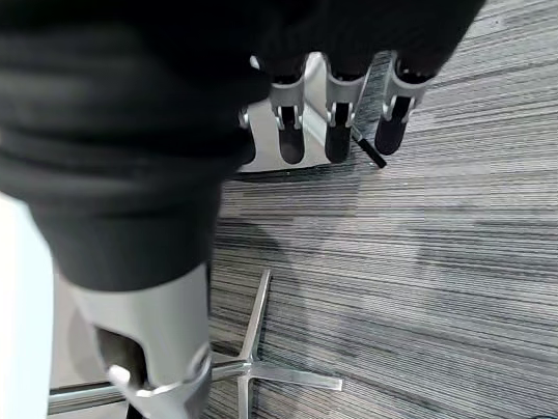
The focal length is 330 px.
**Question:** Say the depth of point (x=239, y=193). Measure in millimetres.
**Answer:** 927

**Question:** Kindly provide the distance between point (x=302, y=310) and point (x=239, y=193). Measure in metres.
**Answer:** 0.381

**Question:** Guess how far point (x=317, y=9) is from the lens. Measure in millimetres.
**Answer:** 59

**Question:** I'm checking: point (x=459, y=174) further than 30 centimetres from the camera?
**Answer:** Yes

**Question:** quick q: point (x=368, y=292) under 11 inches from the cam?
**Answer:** No

